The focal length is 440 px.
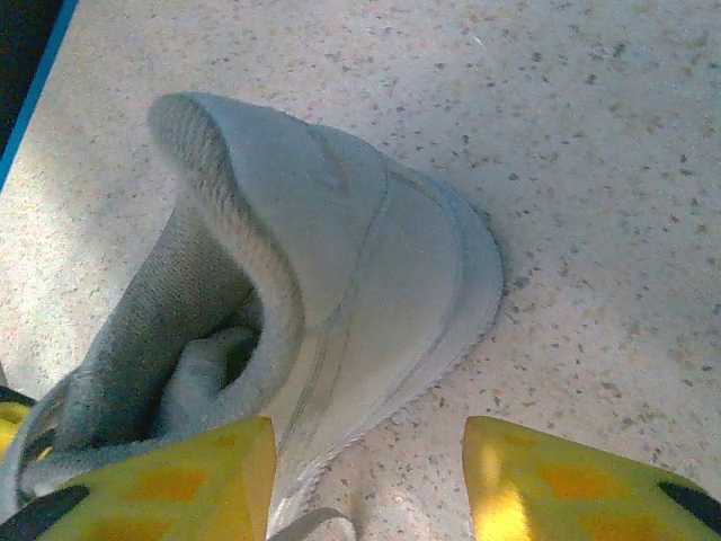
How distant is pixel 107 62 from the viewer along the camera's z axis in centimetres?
34.9

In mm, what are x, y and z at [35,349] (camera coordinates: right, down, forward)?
(-275, 63, 367)

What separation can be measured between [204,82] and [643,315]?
26.7 cm

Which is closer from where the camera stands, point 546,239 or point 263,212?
point 263,212

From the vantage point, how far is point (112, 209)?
0.320 meters

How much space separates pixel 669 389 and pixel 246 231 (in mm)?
131

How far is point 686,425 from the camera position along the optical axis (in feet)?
0.418

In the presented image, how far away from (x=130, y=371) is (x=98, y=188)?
0.268 metres

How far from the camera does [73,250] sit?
34.7 centimetres

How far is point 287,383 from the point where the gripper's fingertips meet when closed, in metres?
0.021

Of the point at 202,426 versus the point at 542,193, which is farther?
the point at 542,193

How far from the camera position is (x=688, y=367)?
12.8cm

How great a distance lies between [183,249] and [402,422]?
109mm

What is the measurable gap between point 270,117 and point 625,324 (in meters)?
0.123

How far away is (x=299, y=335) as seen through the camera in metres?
0.090

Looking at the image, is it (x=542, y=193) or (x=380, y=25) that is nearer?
(x=542, y=193)

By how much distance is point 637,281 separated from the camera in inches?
5.42

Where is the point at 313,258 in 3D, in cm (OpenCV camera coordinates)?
(-1.0, -0.3, 8.9)

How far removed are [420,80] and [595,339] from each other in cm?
12.5

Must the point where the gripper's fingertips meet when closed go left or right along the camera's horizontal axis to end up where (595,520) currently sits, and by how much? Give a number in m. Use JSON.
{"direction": "right", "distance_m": 0.030}

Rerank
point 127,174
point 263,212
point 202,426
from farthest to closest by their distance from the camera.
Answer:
1. point 127,174
2. point 202,426
3. point 263,212

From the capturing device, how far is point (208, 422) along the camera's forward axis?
10.0 centimetres

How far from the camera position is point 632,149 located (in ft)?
0.465

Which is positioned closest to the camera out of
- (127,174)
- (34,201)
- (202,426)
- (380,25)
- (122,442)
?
(202,426)

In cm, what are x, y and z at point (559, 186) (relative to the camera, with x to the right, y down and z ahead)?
(6.9, -3.1, 15.3)

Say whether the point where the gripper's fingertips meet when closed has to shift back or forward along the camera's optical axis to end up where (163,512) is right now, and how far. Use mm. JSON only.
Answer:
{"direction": "back", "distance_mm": 34}

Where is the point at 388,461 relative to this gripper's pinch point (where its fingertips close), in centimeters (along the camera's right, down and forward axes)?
(0.9, 4.1, 8.6)
